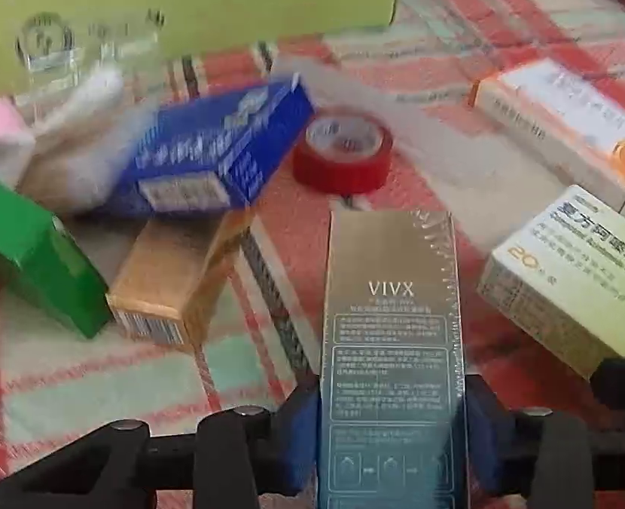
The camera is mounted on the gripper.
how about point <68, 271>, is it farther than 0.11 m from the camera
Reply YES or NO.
YES
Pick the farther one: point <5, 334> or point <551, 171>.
point <551, 171>
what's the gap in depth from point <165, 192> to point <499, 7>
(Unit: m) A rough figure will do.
0.22 m
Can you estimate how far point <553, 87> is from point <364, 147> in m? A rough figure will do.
0.14 m
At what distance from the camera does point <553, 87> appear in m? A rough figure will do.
0.30 m
